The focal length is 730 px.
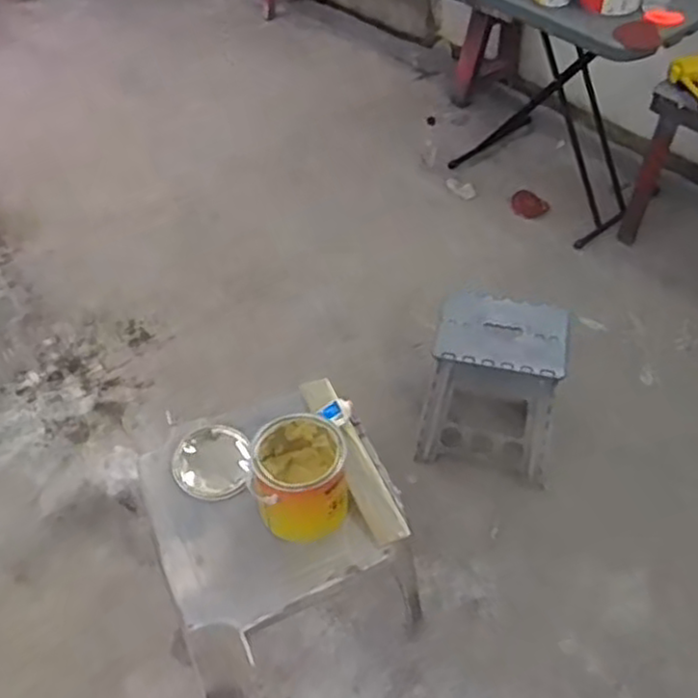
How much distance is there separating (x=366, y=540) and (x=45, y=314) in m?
1.53

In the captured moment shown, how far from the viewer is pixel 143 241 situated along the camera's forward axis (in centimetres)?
247.5

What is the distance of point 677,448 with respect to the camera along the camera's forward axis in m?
1.78

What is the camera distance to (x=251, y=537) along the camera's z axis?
127.5 cm

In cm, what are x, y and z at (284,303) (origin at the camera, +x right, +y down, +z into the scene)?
(-20.1, -14.3, 229.5)

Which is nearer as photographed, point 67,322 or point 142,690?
point 142,690

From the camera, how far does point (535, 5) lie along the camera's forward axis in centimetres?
218.1

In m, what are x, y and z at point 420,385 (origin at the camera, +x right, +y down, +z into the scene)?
(0.214, 0.108, 2.177)

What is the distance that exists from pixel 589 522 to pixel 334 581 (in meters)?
0.80

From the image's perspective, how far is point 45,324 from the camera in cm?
231.5

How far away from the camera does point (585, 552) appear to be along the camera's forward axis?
5.670ft

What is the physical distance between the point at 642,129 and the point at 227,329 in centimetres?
161.0

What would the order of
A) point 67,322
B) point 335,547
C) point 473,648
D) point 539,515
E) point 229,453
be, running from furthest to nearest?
point 67,322
point 539,515
point 473,648
point 229,453
point 335,547

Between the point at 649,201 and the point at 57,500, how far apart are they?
6.861 feet

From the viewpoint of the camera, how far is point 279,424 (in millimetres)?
1268

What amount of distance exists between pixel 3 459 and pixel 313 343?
934mm

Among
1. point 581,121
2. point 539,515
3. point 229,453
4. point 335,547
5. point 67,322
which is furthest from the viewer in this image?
point 581,121

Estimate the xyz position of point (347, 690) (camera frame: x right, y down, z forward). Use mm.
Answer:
(-3, 721, 1534)

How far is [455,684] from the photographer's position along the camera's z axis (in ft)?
5.02

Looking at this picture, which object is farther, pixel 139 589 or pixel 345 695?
pixel 139 589

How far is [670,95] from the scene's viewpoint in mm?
2080

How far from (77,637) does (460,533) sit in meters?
0.92

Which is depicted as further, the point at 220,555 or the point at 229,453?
the point at 229,453
